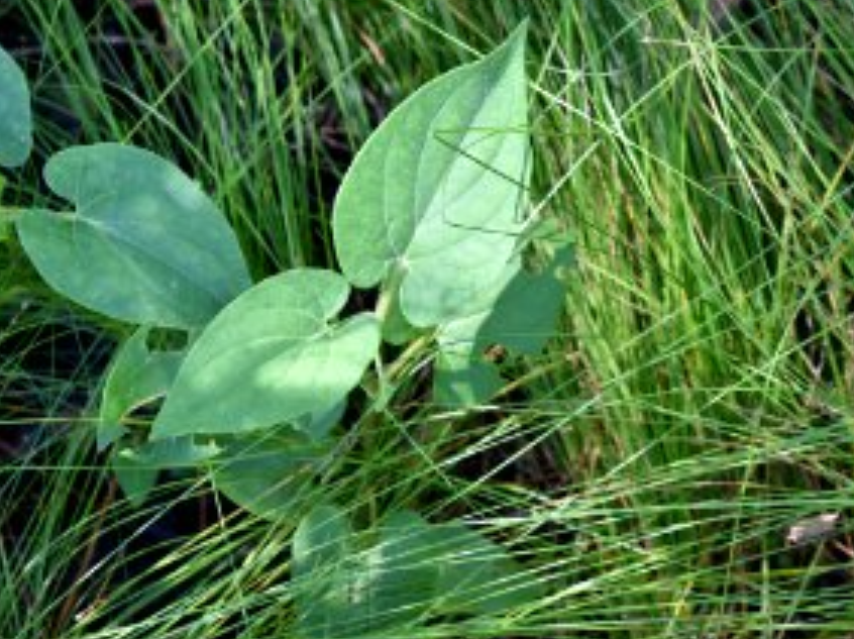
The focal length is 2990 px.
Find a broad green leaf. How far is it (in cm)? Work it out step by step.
Location: (440, 192)
Edges: (404, 316), (519, 28)
Span in the image = √((519 - 404)² + (316 - 28)²) = 310 px
True span ≈ 9.8 cm
Distance = focal length × true span / span in the image = 2990 × 9.8 / 310 = 94.5 cm
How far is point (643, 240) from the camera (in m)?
1.057
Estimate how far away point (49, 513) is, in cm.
107.1
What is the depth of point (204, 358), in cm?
93.1
